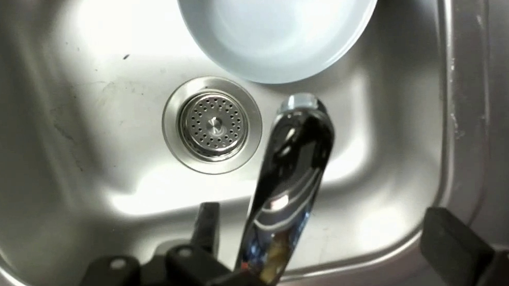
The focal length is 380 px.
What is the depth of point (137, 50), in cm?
42.1
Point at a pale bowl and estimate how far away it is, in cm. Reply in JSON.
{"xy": [277, 38], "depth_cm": 39.7}
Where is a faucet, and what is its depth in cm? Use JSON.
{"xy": [286, 187], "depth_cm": 15.9}
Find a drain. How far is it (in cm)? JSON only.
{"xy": [213, 125], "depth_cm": 44.5}
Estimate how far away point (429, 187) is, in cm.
31.2
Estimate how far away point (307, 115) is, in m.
0.144
